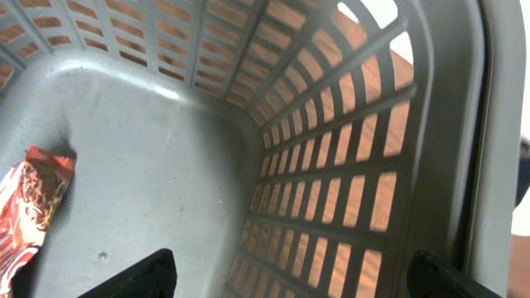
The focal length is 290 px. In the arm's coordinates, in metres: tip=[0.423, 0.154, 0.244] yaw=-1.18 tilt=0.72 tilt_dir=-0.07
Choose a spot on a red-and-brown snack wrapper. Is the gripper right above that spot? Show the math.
Red-and-brown snack wrapper: at (34, 184)
Where the gripper would land: (210, 230)
Error right in the picture: about -0.143 m
Error up in the picture: about 0.039 m
Picture right, in the arm's axes = (cos(yaw), sin(yaw)) = (cos(-1.18), sin(-1.18)) = (0.381, -0.925)
Picture up, in the arm's axes = (-sin(yaw), cos(yaw)) = (0.925, 0.381)
Move = error right * picture right + error up * picture up = -0.143 * (0.381, -0.925) + 0.039 * (0.925, 0.381) = (-0.018, 0.147) m
New position = tip + move = (0.423, 0.154) + (-0.018, 0.147) = (0.405, 0.301) m
Length of the move = sqrt((-0.018)^2 + 0.147^2) = 0.148 m
Lined up (within 0.02 m)? 0.148 >= 0.02, so no
